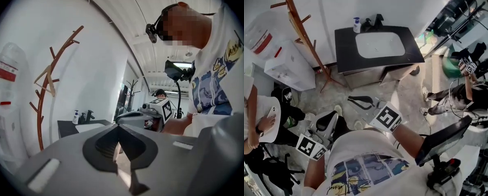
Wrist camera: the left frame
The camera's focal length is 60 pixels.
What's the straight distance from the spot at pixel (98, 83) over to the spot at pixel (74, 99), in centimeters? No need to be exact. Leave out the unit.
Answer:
43
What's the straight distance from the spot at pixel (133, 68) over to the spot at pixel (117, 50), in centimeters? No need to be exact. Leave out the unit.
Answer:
124
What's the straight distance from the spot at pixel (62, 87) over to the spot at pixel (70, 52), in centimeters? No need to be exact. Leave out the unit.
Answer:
43
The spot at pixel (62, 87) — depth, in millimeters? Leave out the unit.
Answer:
496
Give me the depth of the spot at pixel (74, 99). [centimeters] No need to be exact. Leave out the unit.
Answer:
63
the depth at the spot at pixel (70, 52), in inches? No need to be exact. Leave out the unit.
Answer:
19
